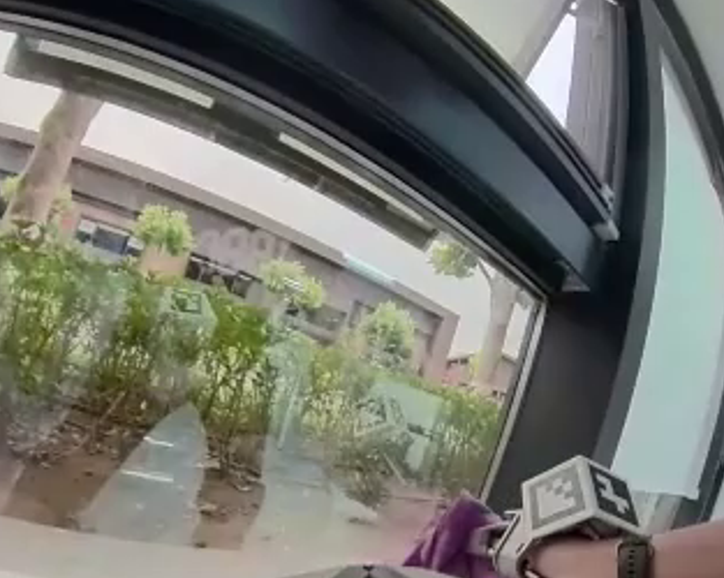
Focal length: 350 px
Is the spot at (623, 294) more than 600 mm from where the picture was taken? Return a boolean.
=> False
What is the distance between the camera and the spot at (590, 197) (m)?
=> 0.357
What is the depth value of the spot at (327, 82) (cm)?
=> 25.1
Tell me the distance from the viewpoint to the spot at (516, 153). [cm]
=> 32.2
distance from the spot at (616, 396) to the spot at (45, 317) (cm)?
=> 56.4
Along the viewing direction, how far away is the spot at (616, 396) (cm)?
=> 34.1
